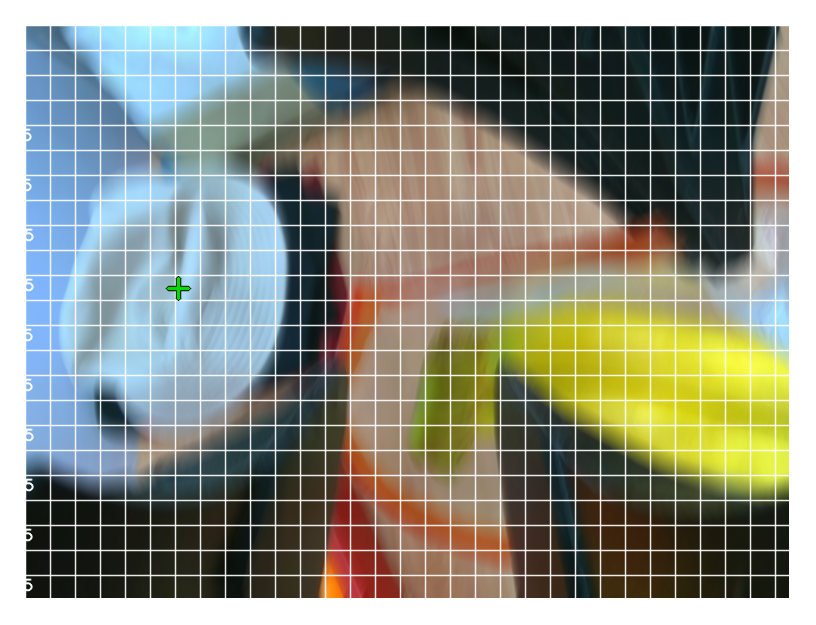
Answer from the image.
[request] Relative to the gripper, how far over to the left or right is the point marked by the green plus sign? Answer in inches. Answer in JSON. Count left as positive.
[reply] {"left_in": 8.8}
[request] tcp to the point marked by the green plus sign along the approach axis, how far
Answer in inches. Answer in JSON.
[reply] {"result_in": 9.2}
